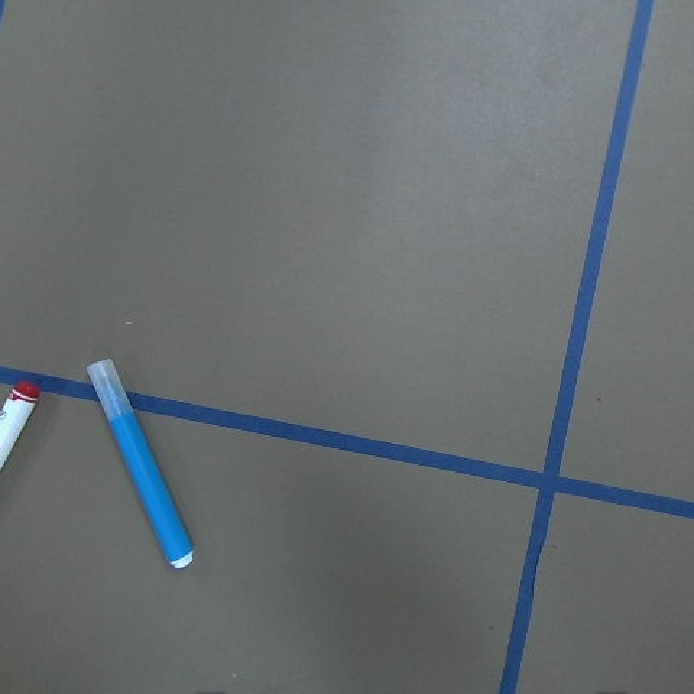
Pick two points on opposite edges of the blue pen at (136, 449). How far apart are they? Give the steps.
Actual span ≈ 13.3 cm
Edges: (99, 362), (185, 566)
Span in the image = √((185 - 99)² + (566 - 362)²) = 221 px
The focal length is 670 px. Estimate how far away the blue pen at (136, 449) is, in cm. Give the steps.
Distance = focal length · actual span / span in the image = 670 · 13.3 / 221 = 40.3 cm
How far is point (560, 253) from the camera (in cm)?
42.2
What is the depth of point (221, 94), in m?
0.419
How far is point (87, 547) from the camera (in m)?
0.411
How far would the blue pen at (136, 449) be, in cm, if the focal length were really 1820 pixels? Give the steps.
Distance = focal length · actual span / span in the image = 1820 · 13.3 / 221 = 109.5 cm
